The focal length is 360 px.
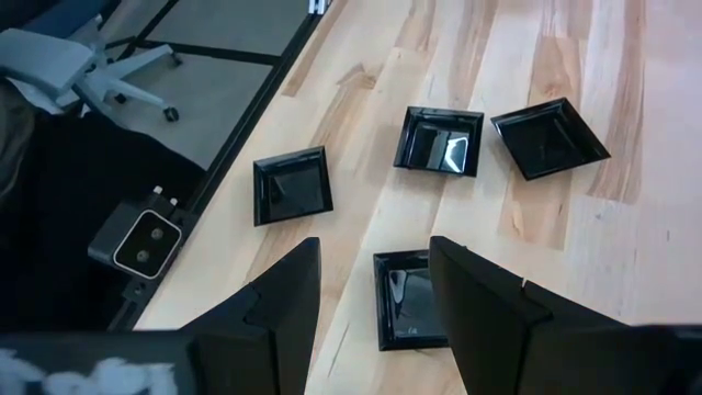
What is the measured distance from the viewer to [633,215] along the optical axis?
0.801ft

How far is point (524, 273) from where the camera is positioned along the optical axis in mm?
239

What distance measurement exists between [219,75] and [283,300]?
1951 mm

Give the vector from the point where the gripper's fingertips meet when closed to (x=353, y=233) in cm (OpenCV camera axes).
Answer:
(-0.6, 0.9, 16.6)

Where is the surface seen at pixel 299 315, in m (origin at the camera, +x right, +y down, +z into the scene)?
(-0.010, 0.025, 0.074)

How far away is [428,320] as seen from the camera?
0.755ft

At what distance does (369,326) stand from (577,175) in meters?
0.191

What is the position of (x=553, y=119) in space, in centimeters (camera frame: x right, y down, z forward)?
(16.4, -6.2, 28.2)

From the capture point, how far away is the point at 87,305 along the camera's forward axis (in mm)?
534

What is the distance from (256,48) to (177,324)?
1853 mm

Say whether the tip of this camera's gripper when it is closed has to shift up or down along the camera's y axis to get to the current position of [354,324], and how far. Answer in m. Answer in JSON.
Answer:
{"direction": "down", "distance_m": 0.068}

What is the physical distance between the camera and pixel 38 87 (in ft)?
2.081

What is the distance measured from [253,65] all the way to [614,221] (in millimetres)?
1809

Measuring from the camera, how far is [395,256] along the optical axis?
247 mm

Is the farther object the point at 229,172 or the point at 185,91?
the point at 185,91

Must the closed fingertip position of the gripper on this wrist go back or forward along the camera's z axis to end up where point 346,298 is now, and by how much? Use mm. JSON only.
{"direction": "forward", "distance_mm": 142}

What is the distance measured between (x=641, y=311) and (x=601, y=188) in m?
0.087

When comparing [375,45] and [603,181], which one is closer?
[603,181]

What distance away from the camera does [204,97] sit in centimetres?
173.3

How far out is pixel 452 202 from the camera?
10.73 inches

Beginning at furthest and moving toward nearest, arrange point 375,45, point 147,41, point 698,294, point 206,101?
1. point 147,41
2. point 206,101
3. point 375,45
4. point 698,294

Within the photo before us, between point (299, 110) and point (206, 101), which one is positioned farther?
point (206, 101)

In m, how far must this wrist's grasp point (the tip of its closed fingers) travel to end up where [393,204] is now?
0.174

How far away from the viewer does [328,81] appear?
1.181ft

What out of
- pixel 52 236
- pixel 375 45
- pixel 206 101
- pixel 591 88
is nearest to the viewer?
pixel 591 88

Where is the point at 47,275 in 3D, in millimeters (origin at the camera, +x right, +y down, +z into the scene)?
(-444, 117, 522)

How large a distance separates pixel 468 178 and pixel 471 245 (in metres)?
0.056
